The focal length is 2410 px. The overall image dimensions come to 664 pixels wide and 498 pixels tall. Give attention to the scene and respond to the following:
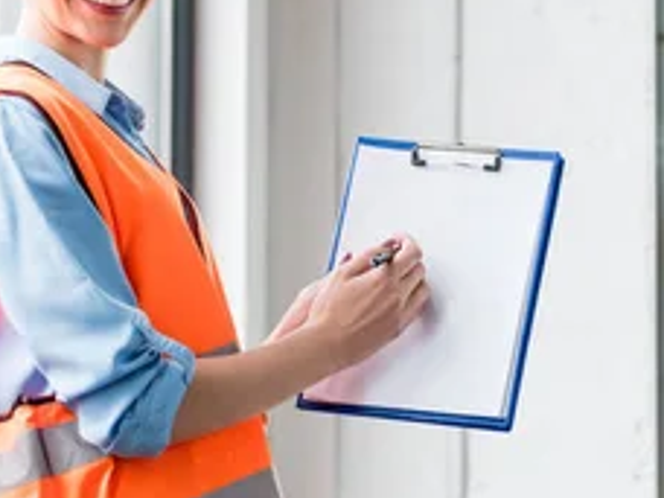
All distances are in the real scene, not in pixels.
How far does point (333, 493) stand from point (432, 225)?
1.15 metres

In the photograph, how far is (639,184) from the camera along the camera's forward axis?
3080 millimetres

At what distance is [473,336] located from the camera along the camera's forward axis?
202 centimetres

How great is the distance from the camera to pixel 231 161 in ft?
10.1

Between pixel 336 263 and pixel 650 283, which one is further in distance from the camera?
pixel 650 283

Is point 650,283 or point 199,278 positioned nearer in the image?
point 199,278

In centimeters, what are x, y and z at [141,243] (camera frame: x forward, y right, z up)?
(189, -15, 0)

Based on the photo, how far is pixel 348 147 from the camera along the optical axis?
317cm

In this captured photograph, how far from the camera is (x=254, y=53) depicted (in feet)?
10.2

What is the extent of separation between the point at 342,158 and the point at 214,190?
0.19 m

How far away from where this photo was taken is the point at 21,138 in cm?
180

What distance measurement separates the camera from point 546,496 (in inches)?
121

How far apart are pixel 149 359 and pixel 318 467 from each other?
141 centimetres

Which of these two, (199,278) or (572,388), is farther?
(572,388)

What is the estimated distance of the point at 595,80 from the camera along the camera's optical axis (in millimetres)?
3096

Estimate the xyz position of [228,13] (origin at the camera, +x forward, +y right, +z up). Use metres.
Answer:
(3.08, -0.13, 0.30)

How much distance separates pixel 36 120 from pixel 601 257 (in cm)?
139

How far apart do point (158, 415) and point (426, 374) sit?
0.32m

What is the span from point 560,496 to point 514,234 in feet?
3.60

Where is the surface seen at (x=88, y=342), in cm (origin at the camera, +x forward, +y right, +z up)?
(174, -18, -7)

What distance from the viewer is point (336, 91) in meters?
3.18
